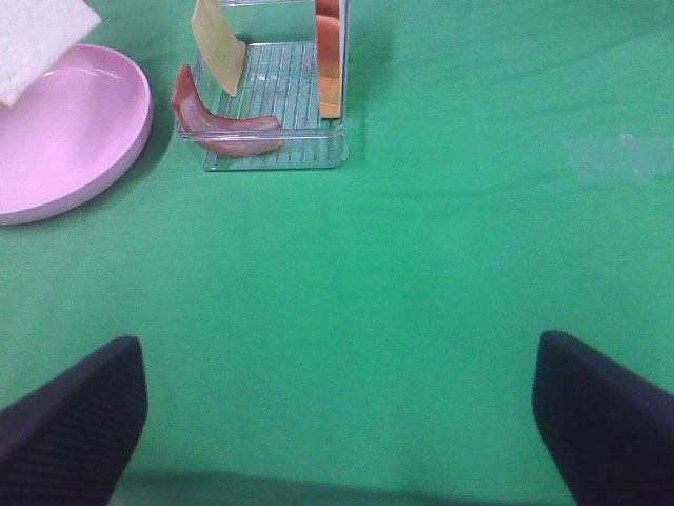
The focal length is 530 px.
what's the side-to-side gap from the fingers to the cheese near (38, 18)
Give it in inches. Probably 8.2 inches to the left.
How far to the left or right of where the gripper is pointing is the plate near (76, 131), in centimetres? Approximately 21.8 centimetres to the left.
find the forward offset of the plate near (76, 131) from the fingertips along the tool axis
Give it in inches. About 14.3 inches, forward only.
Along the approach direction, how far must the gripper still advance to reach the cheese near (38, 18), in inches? Approx. 12.4 inches.
